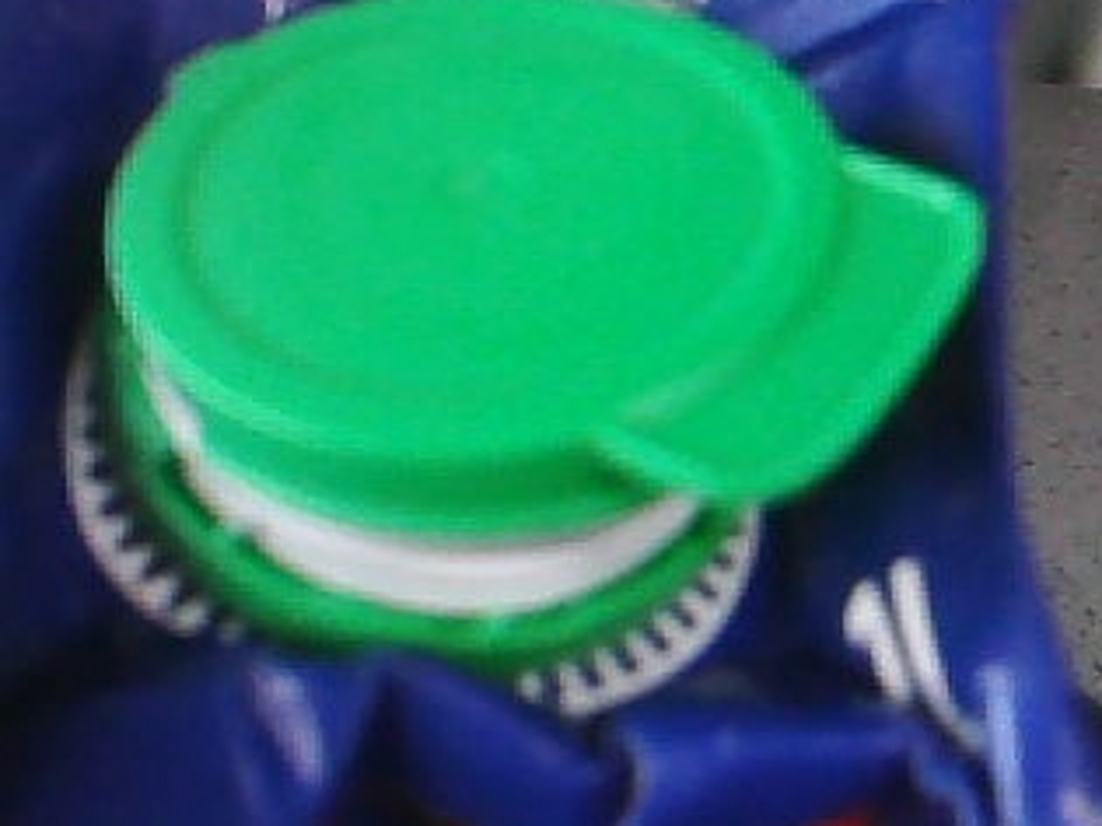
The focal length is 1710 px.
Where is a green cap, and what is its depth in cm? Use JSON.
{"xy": [484, 257], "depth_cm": 6.5}
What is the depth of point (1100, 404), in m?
0.398
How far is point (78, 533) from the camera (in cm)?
6.7
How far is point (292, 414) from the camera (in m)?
0.060
